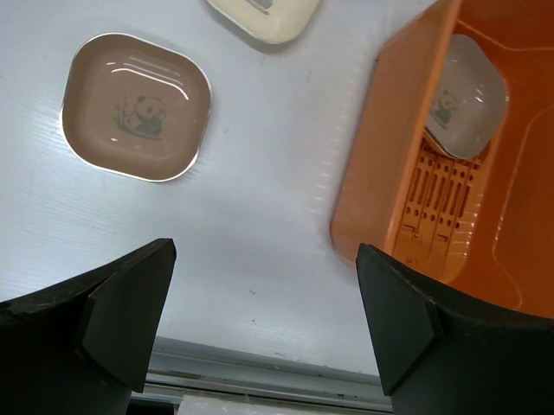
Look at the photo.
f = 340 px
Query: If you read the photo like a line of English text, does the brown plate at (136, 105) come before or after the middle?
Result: before
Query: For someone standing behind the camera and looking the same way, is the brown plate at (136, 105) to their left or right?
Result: left
